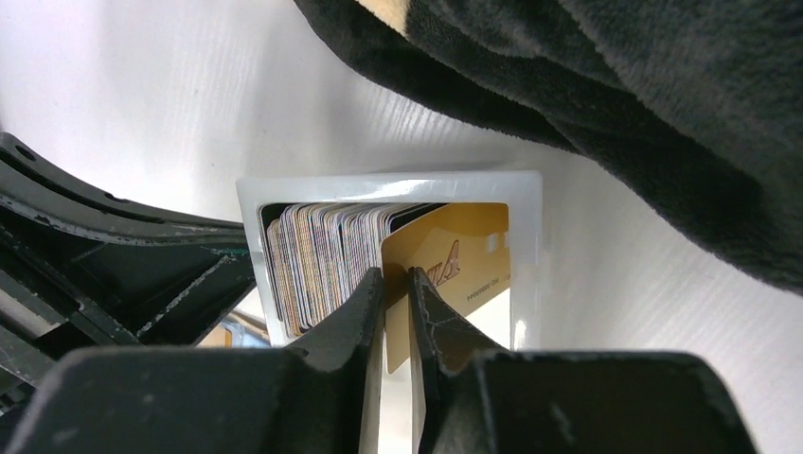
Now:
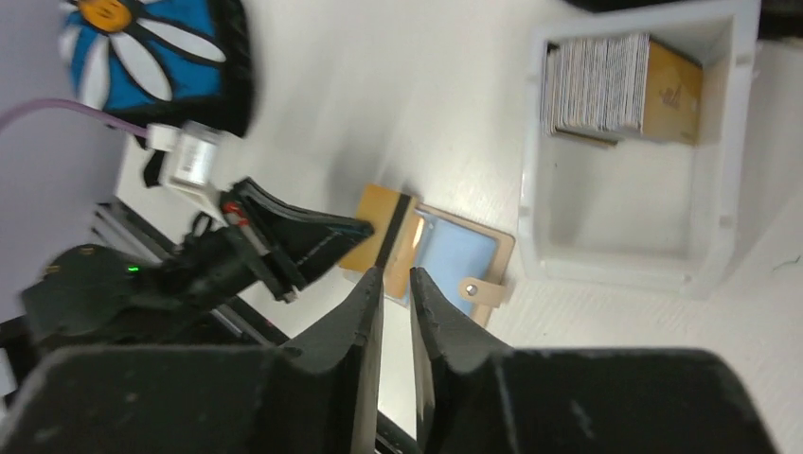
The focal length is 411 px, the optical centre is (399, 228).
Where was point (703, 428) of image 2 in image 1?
on the gripper
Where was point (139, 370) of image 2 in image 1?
on the gripper
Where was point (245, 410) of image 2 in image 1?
on the gripper
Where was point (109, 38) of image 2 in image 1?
out of view
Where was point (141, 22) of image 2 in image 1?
out of view
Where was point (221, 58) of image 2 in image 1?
out of view
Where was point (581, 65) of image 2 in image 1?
[327, 250]
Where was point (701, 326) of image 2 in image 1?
out of view
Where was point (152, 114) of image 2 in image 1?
out of view
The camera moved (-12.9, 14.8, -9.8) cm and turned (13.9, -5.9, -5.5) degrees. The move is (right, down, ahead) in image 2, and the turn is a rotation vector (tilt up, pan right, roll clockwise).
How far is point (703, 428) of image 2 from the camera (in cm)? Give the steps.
Same point in image 1: it moves with the camera, so can't triangulate
Depth ≈ 3.0 cm
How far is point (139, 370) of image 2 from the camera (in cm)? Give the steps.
Same point in image 1: it moves with the camera, so can't triangulate
Depth ≈ 3.3 cm
